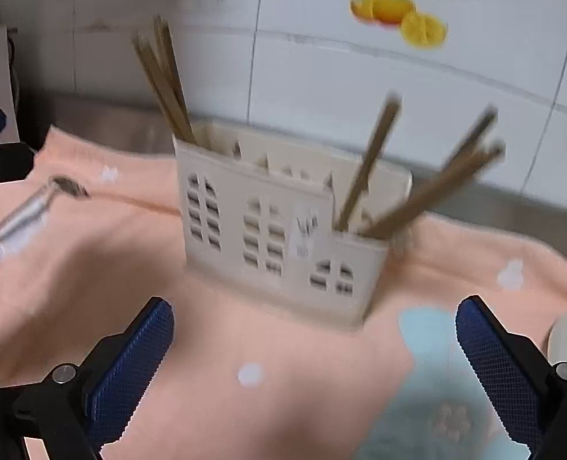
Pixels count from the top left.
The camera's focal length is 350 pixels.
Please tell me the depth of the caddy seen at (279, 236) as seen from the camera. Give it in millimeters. 275 mm.
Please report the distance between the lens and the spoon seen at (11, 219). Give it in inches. 14.2 in.
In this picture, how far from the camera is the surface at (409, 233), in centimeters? 36.4 cm.
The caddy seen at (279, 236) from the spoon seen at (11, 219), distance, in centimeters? 36.6 cm.
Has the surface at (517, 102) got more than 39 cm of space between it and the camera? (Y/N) N.
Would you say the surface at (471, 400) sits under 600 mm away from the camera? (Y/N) Y.
